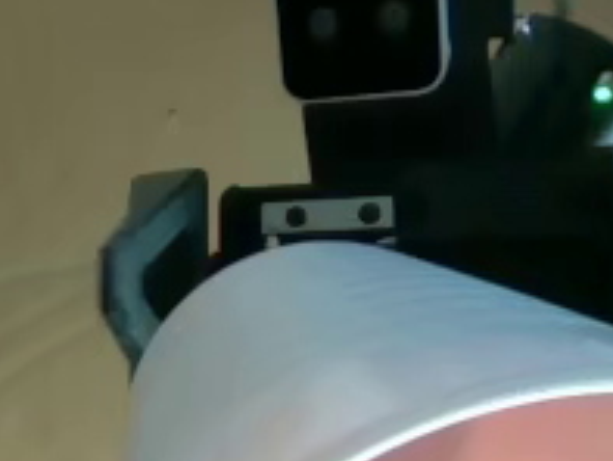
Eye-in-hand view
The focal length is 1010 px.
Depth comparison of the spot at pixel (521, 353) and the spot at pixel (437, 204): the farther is the spot at pixel (437, 204).
